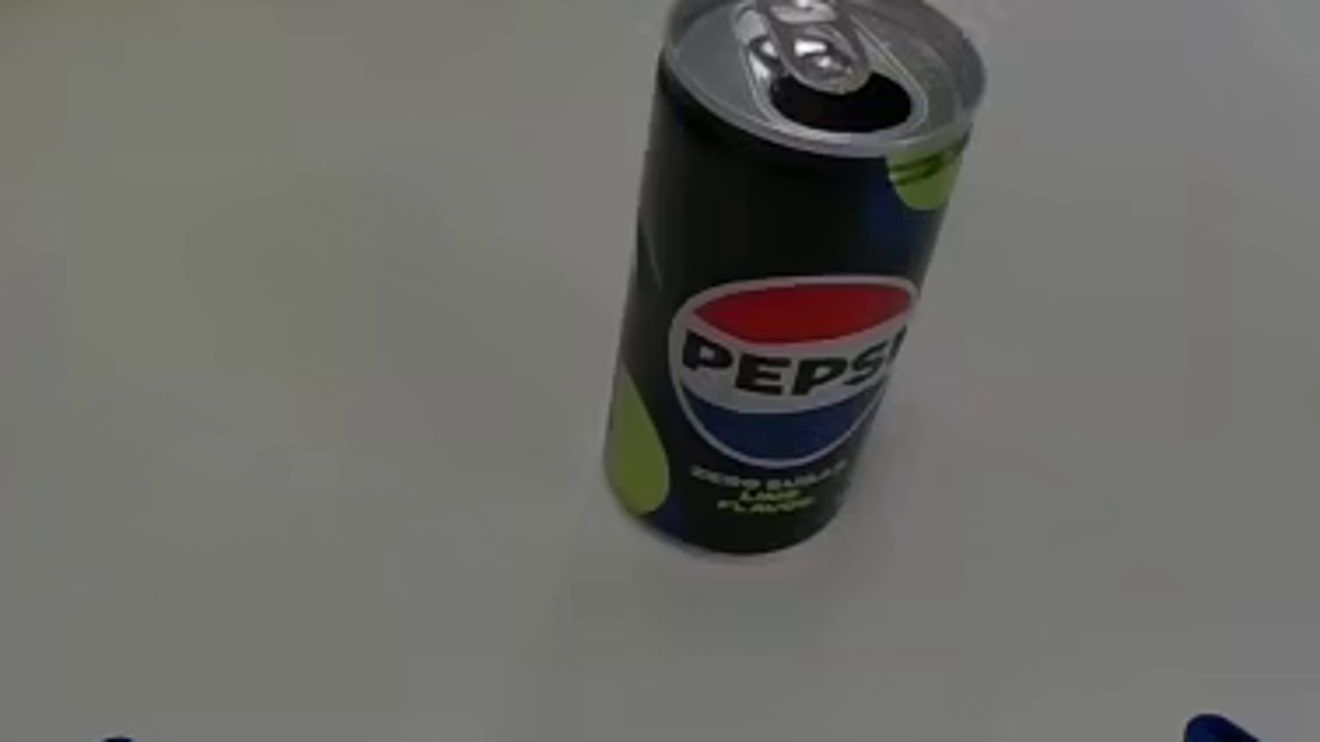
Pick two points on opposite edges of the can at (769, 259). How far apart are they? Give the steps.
True size ≈ 4.9 cm
Edge pixels: (639, 220), (914, 304)
Size in pixels = sqrt((914 - 639)^2 + (304 - 220)^2) = 288 px
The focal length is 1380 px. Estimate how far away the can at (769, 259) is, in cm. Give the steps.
Distance = focal length * true size / size in pixels = 1380 * 4.9 / 288 = 23.5 cm
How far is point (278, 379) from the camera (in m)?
0.296
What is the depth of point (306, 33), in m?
0.386
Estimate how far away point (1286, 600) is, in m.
0.288
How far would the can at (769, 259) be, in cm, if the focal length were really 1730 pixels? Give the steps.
Distance = focal length * true size / size in pixels = 1730 * 4.9 / 288 = 29.4 cm
